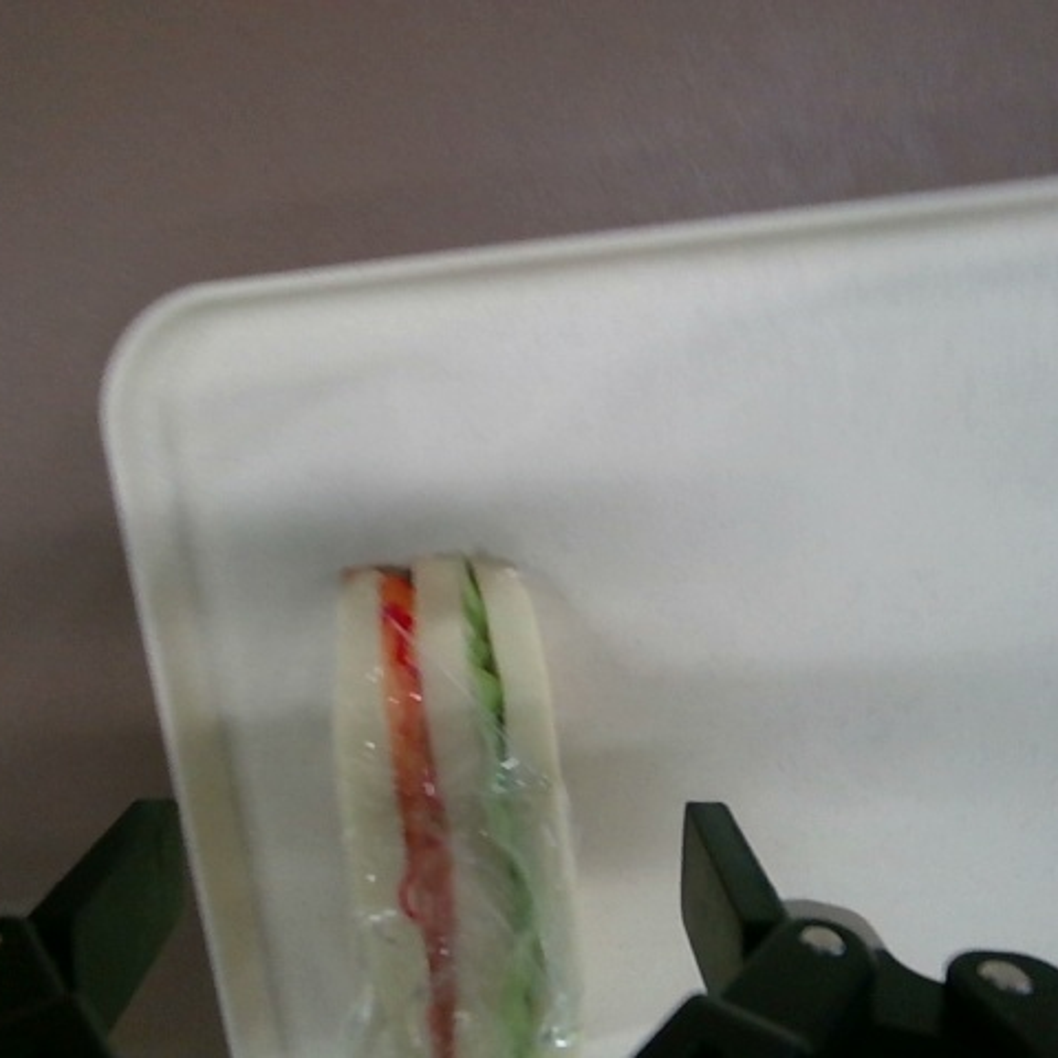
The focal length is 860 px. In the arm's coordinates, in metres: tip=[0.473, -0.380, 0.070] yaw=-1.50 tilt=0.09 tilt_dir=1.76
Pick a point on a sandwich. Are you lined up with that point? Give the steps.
Sandwich: at (452, 816)
Where the gripper would land: (456, 759)
Gap right in the picture ~ 0.000 m
Gap up in the picture ~ -0.012 m
Picture right, in the arm's axes = (cos(yaw), sin(yaw)) = (cos(-1.50), sin(-1.50)) = (0.071, -0.997)
Picture up, in the arm's axes = (-sin(yaw), cos(yaw)) = (0.997, 0.071)
Move = gap right * picture right + gap up * picture up = 0.000 * (0.071, -0.997) + (-0.012) * (0.997, 0.071) = (-0.012, -0.001) m
Target = tip + move = (0.473, -0.380) + (-0.012, -0.001) = (0.461, -0.381) m
Distance to move = sqrt((-0.012)**2 + (-0.001)**2) = 0.012 m
Lined up (within 0.02 m)? 0.012 < 0.02, so yes
